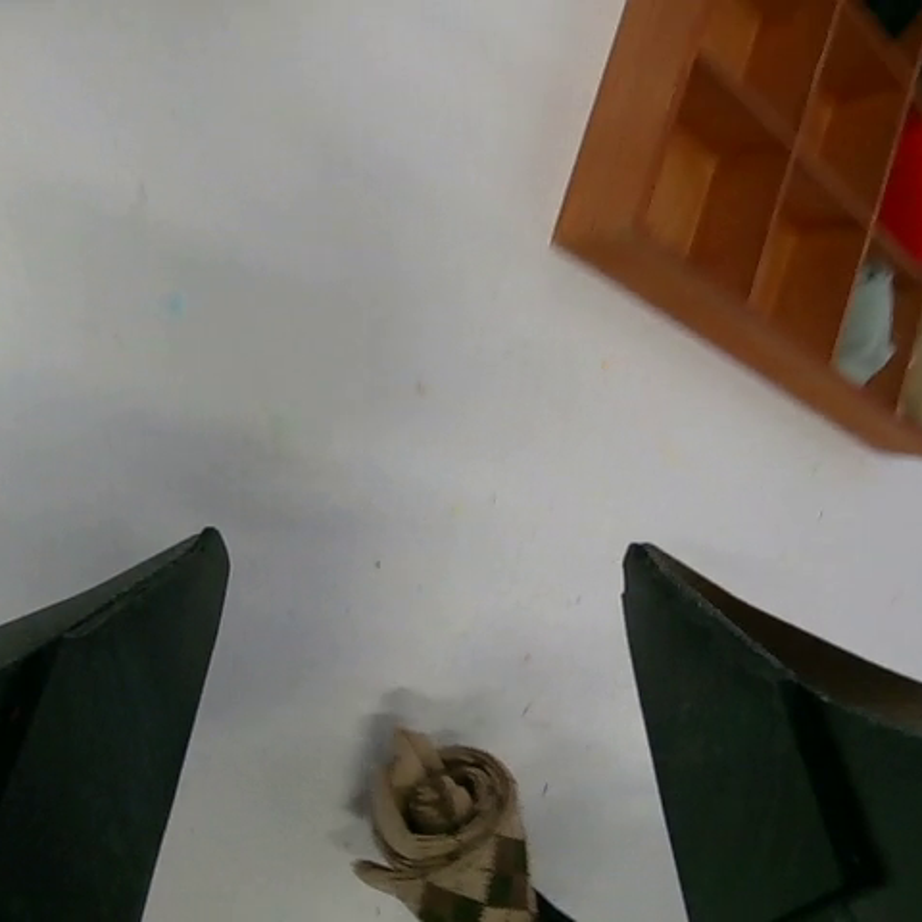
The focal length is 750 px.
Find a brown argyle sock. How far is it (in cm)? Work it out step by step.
Position in the image: (444, 805)
Edges: (371, 817), (528, 849)
Apparent span = √((528 − 371)² + (849 − 817)²) = 160 px
Real span ≈ 6.2 cm
Depth = focal length × real span ÷ apparent span = 750 × 6.2 ÷ 160 = 29.1 cm
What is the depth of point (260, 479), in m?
0.283
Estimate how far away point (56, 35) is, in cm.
22.7
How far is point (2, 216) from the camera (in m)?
0.226
